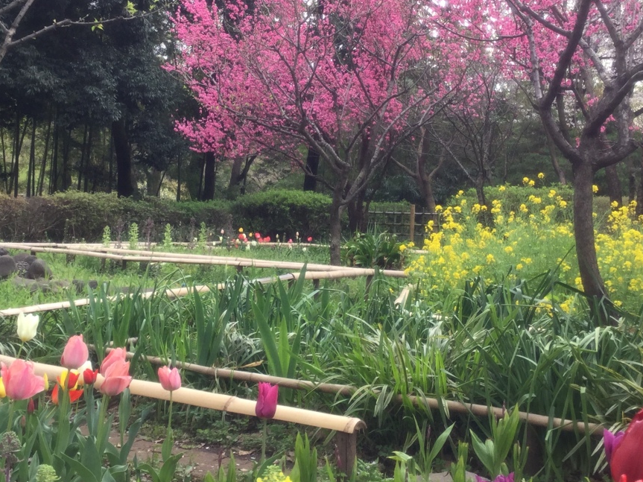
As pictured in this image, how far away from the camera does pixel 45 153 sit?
22.0 m

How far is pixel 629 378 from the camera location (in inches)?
120

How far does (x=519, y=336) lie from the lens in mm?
3143

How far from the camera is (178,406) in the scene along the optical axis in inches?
143

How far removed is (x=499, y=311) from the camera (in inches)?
152

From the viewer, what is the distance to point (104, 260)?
895cm

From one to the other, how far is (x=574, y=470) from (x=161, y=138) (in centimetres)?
1641

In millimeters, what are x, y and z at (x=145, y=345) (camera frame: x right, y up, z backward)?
(-827, -488, -3627)

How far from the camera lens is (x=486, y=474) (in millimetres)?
2819

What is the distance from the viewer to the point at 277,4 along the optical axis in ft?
33.4

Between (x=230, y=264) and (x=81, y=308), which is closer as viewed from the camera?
(x=81, y=308)

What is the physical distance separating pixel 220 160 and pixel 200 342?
997 inches

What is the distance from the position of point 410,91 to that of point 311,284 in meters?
7.42

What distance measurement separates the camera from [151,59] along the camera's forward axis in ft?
55.6

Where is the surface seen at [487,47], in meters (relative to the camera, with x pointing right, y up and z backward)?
(2.29, 2.69, -10.74)

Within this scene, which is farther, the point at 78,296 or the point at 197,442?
the point at 78,296

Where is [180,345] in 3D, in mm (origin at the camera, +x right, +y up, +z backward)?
(-641, -471, -3515)

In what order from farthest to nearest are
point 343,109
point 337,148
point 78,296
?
1. point 337,148
2. point 343,109
3. point 78,296

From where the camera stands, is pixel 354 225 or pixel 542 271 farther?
pixel 354 225

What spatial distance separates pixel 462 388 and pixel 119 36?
1533 cm

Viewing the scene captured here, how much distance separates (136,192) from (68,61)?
4154mm

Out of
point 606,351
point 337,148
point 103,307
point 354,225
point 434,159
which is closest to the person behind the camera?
point 606,351

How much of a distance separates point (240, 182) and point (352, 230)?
39.2ft
